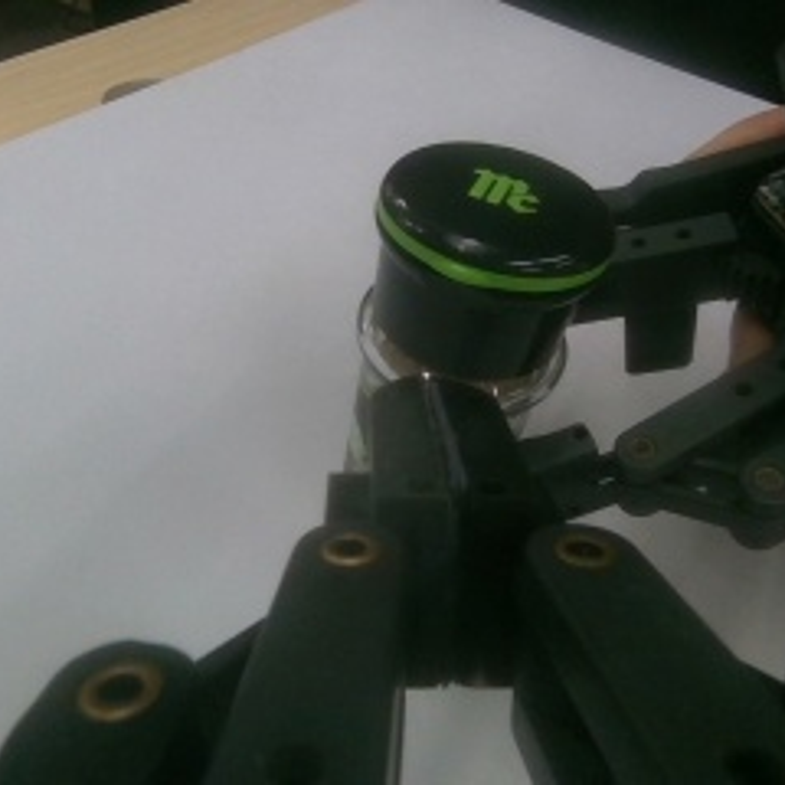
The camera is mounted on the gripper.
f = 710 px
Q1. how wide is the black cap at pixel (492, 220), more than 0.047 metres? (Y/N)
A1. N

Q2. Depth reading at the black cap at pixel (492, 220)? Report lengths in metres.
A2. 0.114 metres

